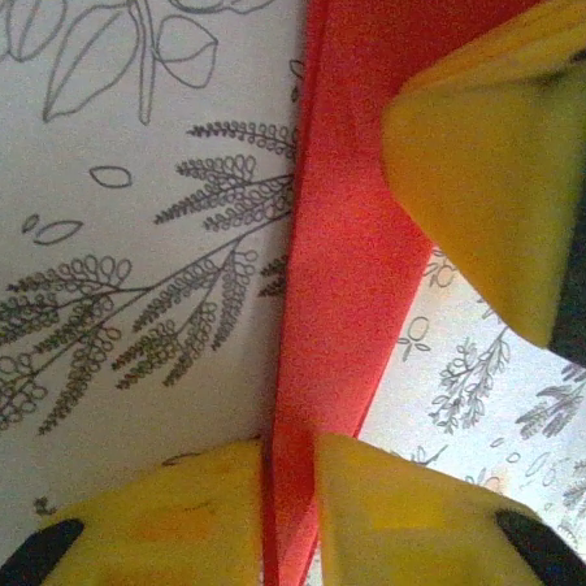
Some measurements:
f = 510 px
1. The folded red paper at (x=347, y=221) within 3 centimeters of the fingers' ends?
no
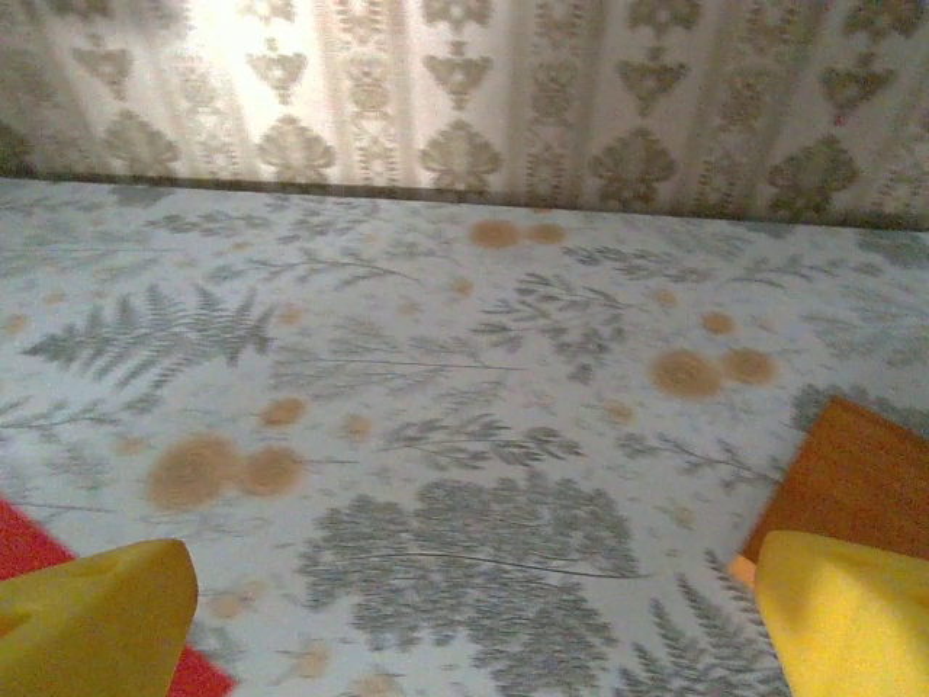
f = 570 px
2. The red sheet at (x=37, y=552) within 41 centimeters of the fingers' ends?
yes
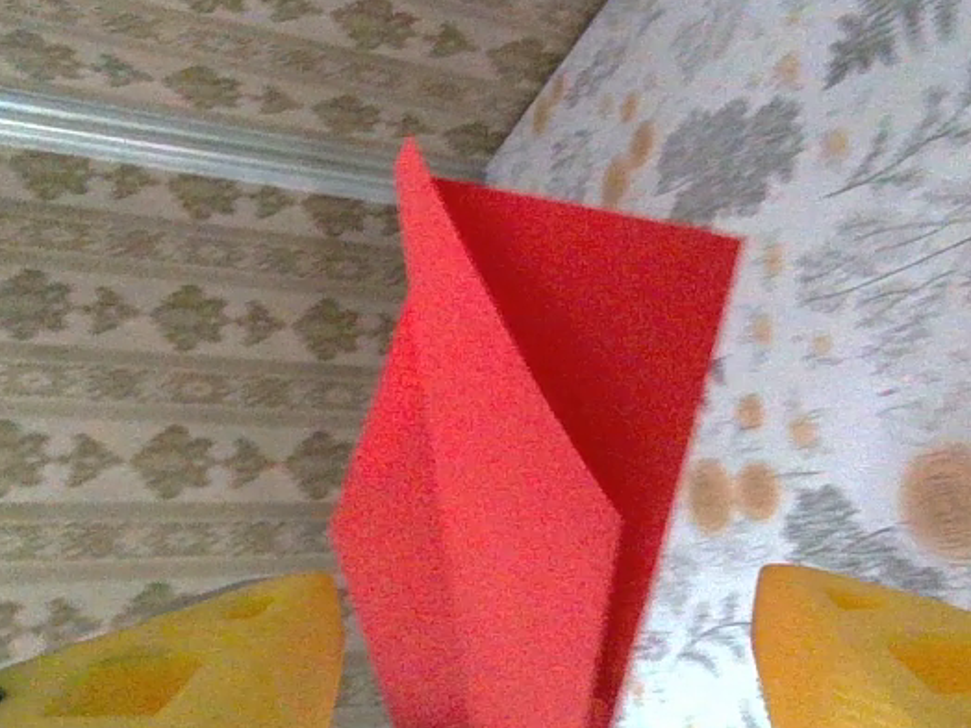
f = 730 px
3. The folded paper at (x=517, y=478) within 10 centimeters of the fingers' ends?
yes
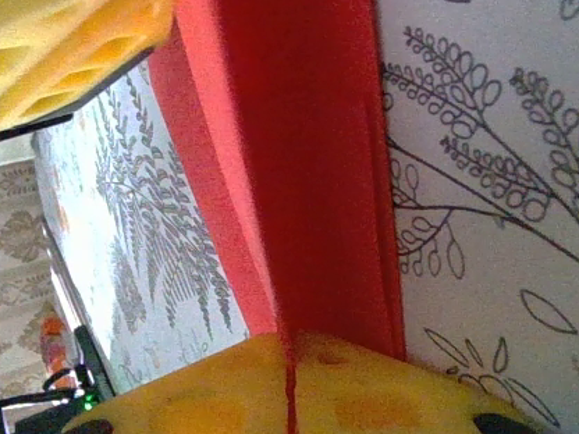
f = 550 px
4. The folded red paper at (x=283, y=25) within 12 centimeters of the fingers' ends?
yes
